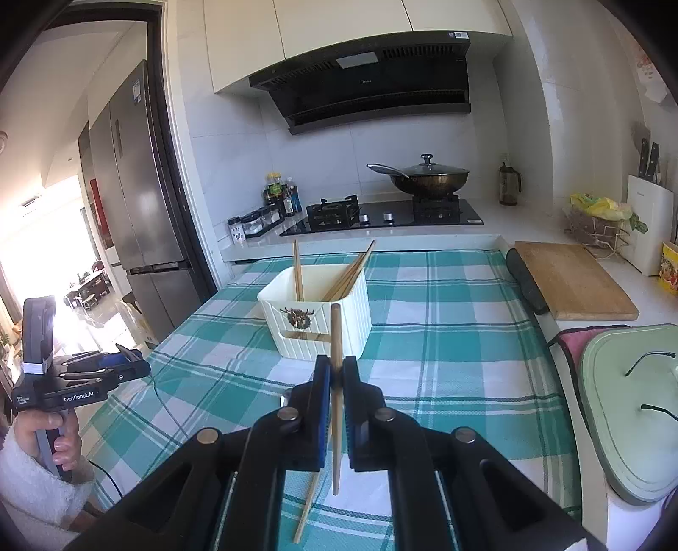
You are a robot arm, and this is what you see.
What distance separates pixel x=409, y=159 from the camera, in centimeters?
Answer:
About 111.9 centimeters
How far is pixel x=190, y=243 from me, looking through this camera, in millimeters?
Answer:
About 953 millimeters
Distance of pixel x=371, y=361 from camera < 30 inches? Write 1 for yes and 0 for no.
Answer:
1
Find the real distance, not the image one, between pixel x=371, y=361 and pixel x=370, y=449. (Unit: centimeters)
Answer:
About 36.7 centimeters
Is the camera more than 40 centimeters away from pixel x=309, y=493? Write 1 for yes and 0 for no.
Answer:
0
